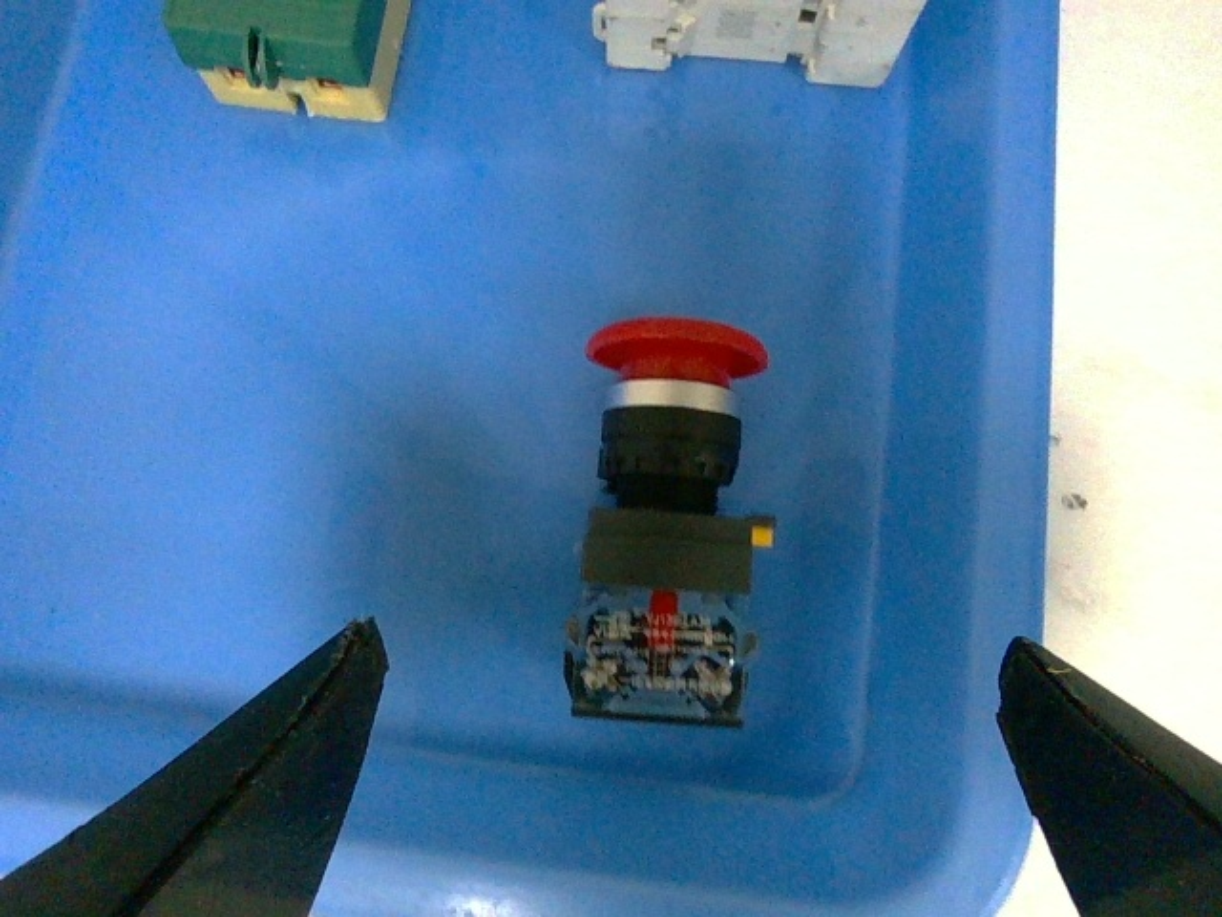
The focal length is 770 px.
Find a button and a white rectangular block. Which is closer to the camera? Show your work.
Button: at (669, 537), depth ≈ 14.4 cm
White rectangular block: at (755, 29), depth ≈ 18.9 cm
Comparison: 14.4 < 18.9
Closer: button
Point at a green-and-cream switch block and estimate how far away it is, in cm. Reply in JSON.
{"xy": [289, 39], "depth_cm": 16.7}
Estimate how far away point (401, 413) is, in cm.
18.1
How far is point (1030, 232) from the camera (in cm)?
16.2
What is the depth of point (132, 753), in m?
0.15
